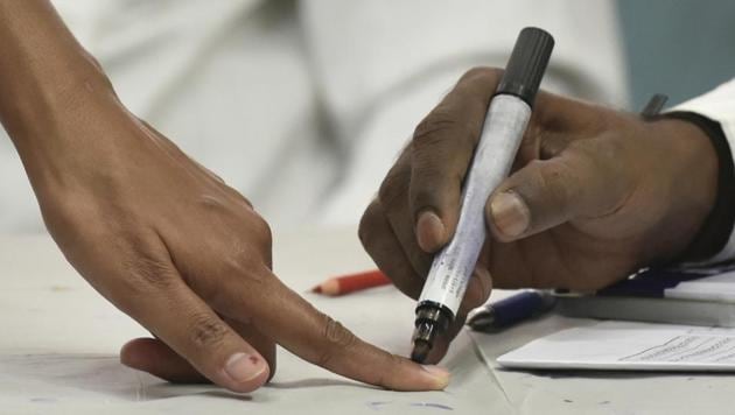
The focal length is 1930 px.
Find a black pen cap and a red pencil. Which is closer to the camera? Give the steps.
Black pen cap: pixel (526, 64), depth ~ 75.3 cm
Red pencil: pixel (351, 283), depth ~ 87.1 cm
Compare the depths: 75.3 < 87.1
Closer: black pen cap
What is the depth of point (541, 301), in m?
0.801
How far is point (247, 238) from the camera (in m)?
0.673
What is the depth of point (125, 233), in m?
0.654
